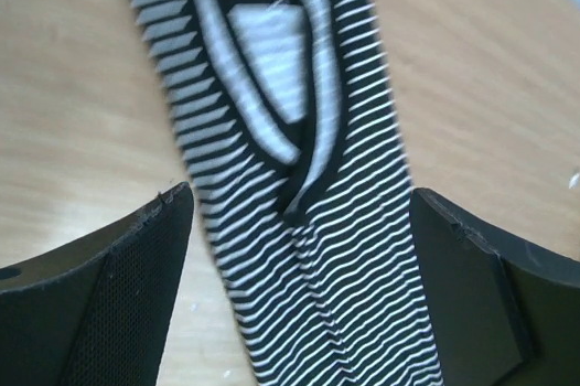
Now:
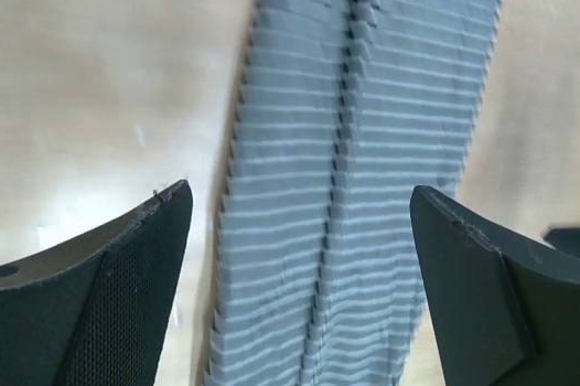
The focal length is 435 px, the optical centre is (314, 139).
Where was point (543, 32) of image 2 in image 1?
hidden
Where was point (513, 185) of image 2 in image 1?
hidden
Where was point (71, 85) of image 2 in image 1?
hidden
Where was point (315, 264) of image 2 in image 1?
out of view
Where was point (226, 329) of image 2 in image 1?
out of view
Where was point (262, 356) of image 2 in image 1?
out of view
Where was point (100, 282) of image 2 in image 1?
on the gripper
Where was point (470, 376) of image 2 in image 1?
on the gripper
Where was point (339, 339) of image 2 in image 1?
out of view
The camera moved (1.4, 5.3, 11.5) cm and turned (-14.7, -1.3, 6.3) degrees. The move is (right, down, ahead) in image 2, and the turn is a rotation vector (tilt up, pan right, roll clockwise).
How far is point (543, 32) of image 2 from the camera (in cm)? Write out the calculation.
Match in image 1: hidden, so can't triangulate
Depth by eye ≈ 35.1 cm
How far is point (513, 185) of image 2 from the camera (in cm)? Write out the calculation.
Match in image 1: hidden, so can't triangulate
Depth by eye ≈ 37.8 cm
